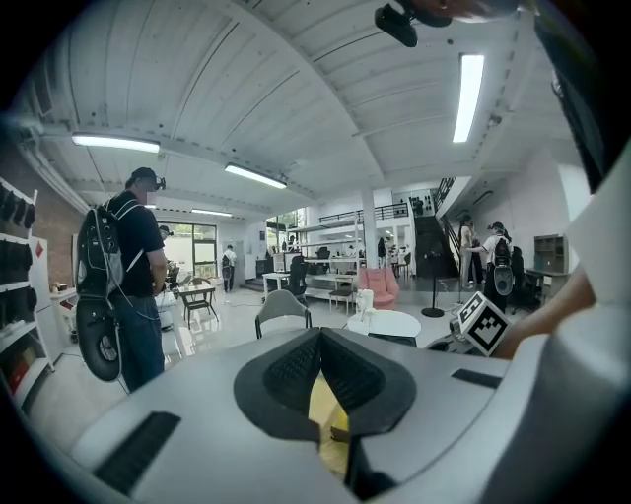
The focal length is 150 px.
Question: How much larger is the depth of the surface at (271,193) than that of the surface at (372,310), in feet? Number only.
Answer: 9.8

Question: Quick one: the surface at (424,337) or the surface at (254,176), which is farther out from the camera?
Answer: surface at (254,176)

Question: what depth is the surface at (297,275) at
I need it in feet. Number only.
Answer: 10.0

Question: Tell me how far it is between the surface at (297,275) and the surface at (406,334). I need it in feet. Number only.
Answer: 8.1

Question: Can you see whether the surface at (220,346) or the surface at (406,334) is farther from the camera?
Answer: surface at (220,346)

